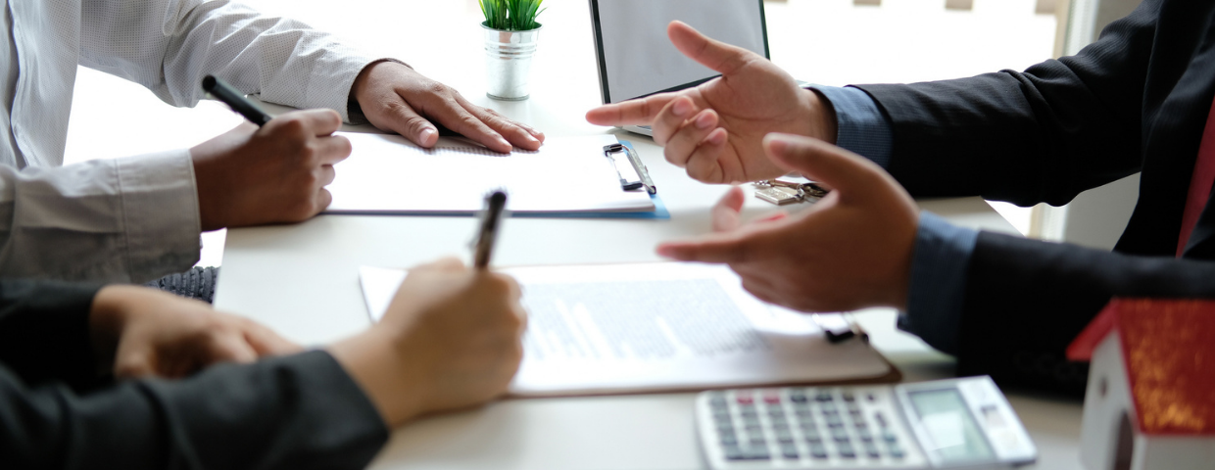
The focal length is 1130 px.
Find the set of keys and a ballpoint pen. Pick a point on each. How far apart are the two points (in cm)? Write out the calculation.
Set of keys: at (789, 191), depth ≈ 87.6 cm
Ballpoint pen: at (489, 228), depth ≈ 54.8 cm
Difference across the image ≈ 20.1 cm
Depth difference = 87.6 - 54.8 = 32.8 cm
Straight-line distance = √(difference across the image² + depth difference²) = √(20.1² + 32.8²) = 38.5 cm
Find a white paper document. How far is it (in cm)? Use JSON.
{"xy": [655, 332], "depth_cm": 62.7}
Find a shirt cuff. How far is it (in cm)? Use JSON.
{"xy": [938, 282], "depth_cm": 62.3}
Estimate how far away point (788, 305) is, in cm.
63.8
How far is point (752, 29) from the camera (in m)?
1.081
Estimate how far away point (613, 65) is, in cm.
102.2
